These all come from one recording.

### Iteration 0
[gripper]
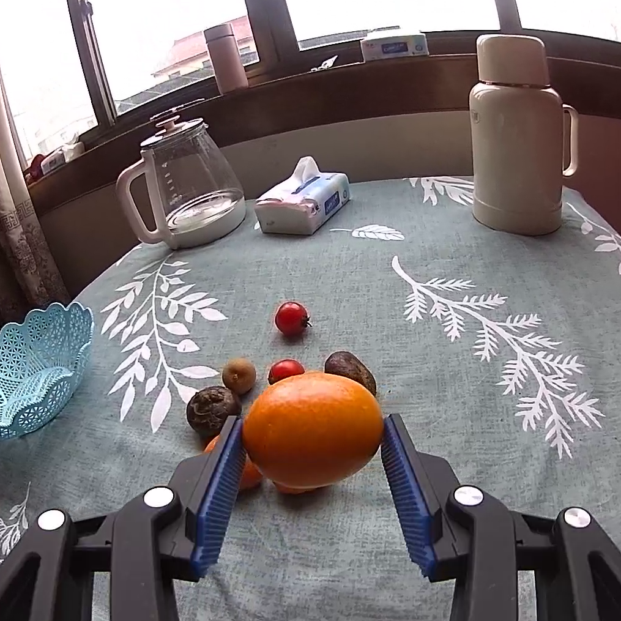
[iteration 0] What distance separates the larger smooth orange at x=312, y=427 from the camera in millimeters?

103 mm.


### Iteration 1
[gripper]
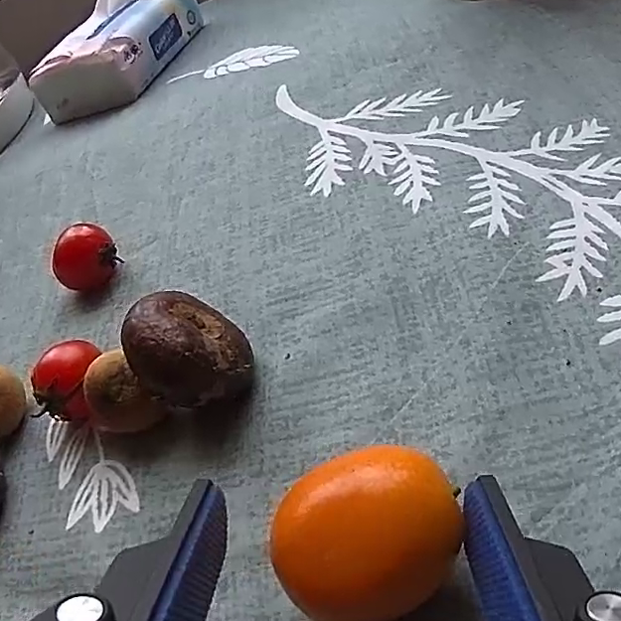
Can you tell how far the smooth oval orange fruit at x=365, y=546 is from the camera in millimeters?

110 mm.

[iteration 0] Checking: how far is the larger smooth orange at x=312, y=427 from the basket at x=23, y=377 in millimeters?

446 mm.

